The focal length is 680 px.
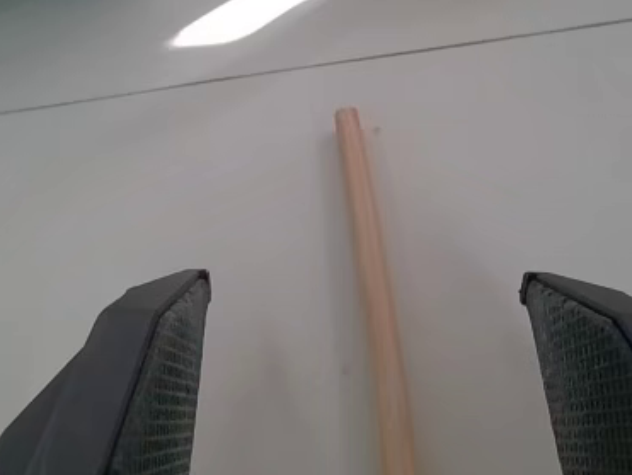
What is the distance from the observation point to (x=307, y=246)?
170mm

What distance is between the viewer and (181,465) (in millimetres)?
82

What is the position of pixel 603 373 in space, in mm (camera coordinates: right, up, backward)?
(33, -16, -78)

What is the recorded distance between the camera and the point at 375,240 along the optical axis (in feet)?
0.521

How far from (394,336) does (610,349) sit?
0.068 meters

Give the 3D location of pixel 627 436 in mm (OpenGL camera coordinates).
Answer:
(33, -21, -72)

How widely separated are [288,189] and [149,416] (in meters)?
0.121

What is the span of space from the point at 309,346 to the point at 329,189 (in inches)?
2.06

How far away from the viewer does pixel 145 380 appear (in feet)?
0.228

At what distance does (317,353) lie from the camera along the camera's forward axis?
145 millimetres

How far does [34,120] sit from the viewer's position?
0.224m

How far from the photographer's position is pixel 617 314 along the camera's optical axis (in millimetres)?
78

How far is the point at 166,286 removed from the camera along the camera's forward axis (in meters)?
0.090

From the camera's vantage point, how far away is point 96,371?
0.226ft

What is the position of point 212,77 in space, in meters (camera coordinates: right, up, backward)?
(-0.035, 0.054, -0.228)
